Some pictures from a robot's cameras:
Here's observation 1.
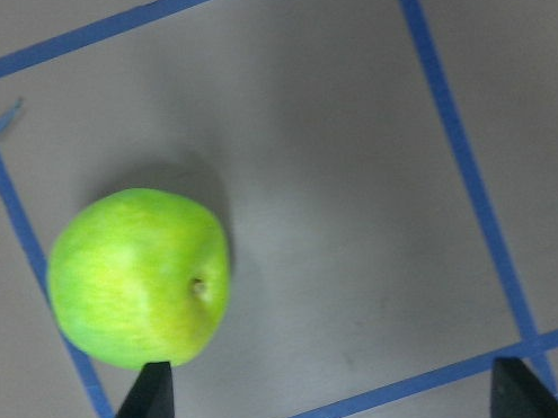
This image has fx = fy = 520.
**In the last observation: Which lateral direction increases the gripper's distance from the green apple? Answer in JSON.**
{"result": "right"}

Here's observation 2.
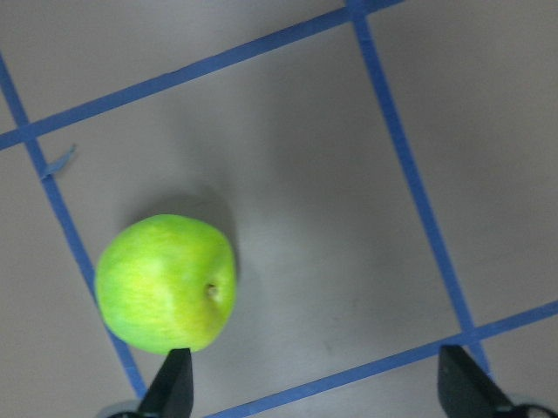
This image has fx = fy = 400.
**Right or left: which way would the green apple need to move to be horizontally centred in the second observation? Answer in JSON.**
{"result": "right"}

